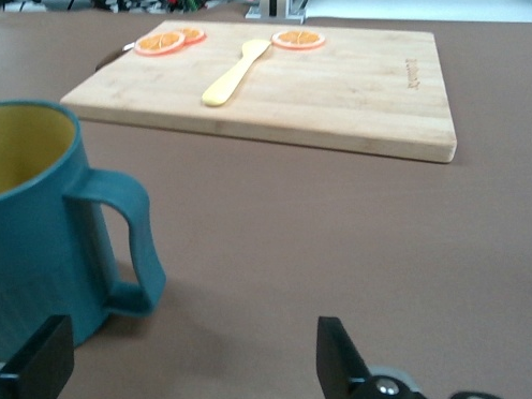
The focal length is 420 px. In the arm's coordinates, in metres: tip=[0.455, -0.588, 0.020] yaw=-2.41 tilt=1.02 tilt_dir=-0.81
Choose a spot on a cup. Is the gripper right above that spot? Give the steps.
Cup: at (9, 240)
Spot straight below the gripper: (201, 380)
Error right in the image ≈ -0.062 m
Error up in the image ≈ 0.012 m
Image right, in the arm's axes = (cos(yaw), sin(yaw)) = (cos(-2.41), sin(-2.41)) = (-0.744, -0.668)
Image up, in the arm's axes = (-sin(yaw), cos(yaw)) = (0.668, -0.744)
Move = error right · image right + error up · image up = -0.062 · (-0.744, -0.668) + 0.012 · (0.668, -0.744) = (0.054, 0.032) m
Target = tip + move = (0.455, -0.588) + (0.054, 0.032) = (0.509, -0.556) m
Length of the move = √(0.054² + 0.032²) = 0.063 m
Lined up (within 0.02 m)? 0.063 ≥ 0.02, so no
